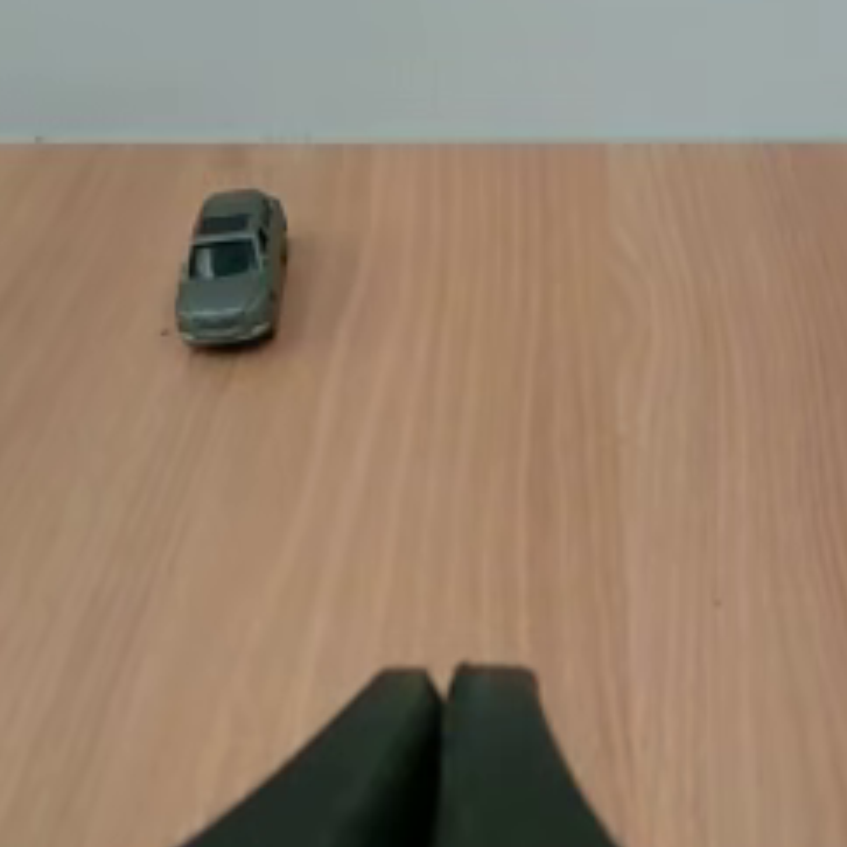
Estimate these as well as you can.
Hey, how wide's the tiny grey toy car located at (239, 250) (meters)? 0.027
